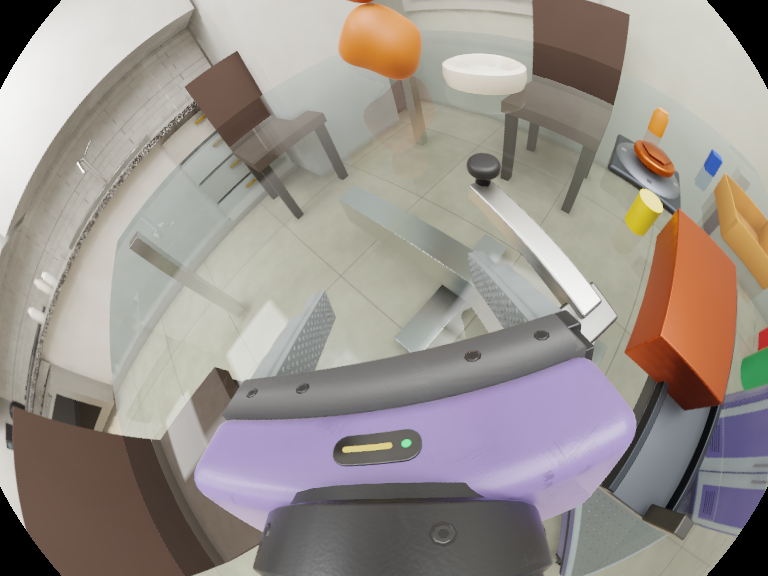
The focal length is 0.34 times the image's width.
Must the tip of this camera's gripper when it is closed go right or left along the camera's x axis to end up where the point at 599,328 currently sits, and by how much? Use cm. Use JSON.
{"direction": "right", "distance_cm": 9.0}

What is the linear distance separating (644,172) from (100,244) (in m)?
2.24

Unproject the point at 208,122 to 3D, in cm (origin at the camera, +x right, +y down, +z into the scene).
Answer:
(-104.7, -98.7, 108.3)

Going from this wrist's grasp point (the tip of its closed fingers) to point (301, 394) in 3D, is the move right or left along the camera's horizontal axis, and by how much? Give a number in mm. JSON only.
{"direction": "left", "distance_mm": 35}

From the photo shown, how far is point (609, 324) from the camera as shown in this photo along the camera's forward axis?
90 mm

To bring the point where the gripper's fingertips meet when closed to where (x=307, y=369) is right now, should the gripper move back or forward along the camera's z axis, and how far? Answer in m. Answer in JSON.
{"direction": "back", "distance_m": 0.054}

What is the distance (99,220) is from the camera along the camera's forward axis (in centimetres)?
84.4

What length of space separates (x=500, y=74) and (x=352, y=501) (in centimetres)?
58.1

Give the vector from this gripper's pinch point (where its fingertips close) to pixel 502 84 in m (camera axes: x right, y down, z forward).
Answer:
(0.216, -0.389, 0.170)

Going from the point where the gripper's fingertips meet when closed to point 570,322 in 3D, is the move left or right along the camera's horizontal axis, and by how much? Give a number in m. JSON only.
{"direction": "right", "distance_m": 0.054}

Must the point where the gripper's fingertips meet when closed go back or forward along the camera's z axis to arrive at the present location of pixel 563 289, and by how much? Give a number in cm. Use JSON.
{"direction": "back", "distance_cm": 8.4}

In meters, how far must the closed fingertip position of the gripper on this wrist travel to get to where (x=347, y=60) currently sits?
0.57

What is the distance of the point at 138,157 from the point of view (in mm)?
830

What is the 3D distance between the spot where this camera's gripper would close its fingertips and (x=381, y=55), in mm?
512

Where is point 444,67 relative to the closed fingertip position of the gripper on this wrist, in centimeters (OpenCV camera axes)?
(11.6, -46.0, 21.2)

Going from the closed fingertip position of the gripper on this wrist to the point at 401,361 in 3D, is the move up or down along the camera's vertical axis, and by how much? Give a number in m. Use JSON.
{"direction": "down", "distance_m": 0.022}

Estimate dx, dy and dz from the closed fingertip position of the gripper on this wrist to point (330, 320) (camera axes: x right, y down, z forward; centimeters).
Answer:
(-4.9, 2.4, -0.1)

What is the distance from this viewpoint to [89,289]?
3.060ft

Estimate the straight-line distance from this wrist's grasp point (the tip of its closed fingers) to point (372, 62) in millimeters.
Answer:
527

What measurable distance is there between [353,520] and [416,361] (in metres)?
0.05
